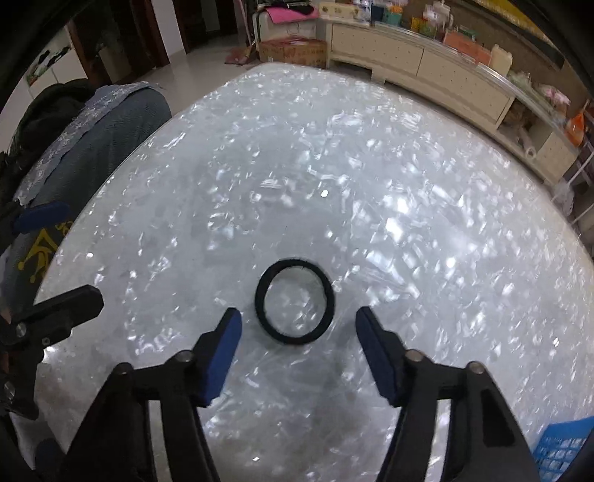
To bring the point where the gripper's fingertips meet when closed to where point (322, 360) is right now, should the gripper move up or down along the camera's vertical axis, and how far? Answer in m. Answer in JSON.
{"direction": "down", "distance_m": 0.028}

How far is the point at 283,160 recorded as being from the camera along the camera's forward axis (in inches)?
7.35

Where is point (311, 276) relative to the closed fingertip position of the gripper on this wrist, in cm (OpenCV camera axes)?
(0.8, -2.1, 1.5)

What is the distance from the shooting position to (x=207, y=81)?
1135 millimetres

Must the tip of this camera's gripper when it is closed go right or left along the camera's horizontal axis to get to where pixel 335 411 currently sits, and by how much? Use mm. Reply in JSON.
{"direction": "right", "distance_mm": 21}

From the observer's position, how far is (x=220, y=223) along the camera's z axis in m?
0.163

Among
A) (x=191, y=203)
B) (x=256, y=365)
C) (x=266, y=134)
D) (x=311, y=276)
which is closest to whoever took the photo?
(x=256, y=365)

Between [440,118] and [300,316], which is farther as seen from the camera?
[440,118]

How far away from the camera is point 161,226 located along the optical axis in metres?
0.164

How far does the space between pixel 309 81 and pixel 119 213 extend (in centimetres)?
28.8

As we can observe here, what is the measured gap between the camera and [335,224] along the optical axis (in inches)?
6.30

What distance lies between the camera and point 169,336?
13.0 centimetres

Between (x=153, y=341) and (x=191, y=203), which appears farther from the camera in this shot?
(x=191, y=203)

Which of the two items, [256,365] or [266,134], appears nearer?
[256,365]

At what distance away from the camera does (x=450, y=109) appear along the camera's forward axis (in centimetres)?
90.3

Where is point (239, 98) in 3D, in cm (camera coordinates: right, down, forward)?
(-7.4, -19.7, 23.5)

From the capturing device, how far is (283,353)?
126mm

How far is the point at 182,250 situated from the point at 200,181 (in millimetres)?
66

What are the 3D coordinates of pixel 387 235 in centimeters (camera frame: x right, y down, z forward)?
(6.5, -1.3, 15.6)

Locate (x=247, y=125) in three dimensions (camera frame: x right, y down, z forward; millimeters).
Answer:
(-54, -135, 210)

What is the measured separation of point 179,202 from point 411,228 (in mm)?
190

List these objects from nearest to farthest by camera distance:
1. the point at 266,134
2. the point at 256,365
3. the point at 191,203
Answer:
the point at 256,365
the point at 191,203
the point at 266,134

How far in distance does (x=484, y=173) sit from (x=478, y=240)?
10.6cm

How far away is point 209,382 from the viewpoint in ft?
0.225

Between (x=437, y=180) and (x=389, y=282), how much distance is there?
0.388 ft

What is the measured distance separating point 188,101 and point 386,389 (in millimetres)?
1541

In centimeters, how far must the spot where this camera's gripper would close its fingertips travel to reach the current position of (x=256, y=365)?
4.1
